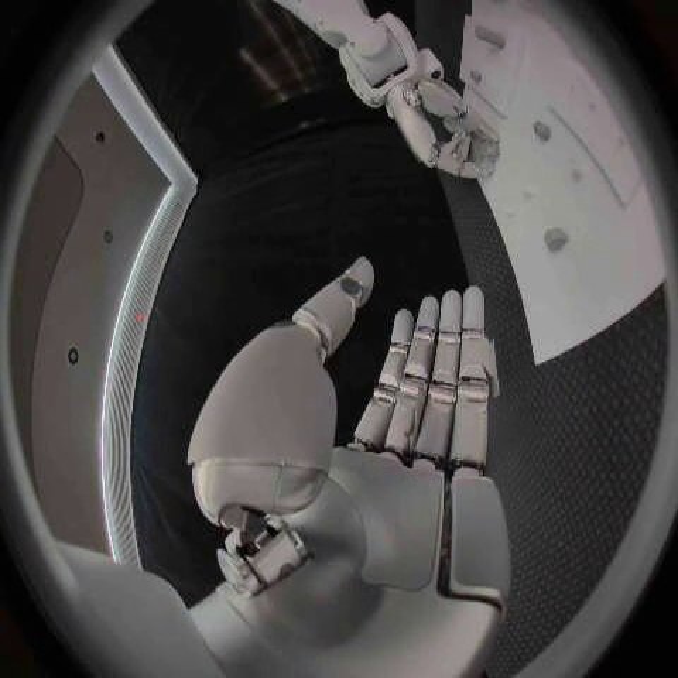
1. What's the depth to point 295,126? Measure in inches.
44.6 in.
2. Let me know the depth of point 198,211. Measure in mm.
1188 mm.
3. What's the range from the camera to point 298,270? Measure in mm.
790 mm.
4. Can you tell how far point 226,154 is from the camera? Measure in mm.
1235 mm.
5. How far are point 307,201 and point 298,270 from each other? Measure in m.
0.372 m.
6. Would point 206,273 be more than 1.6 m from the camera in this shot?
No.
